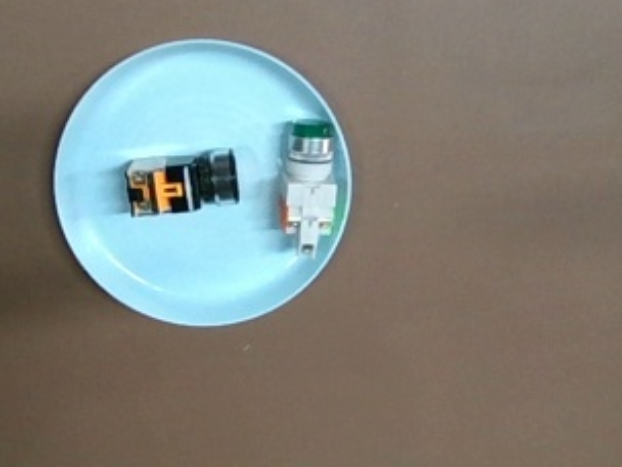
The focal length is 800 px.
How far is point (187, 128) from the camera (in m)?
0.500
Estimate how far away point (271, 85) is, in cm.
49.2
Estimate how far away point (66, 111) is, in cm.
49.7
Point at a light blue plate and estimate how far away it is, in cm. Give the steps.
Position in the image: (217, 265)
Opposite edges: (100, 79), (305, 285)
Size in the image = sqrt((305 - 100)**2 + (285 - 79)**2) = 291 px
Real size ~ 18.4 cm
Distance = focal length * real size / size in the image = 800 * 18.4 / 291 = 50.6 cm
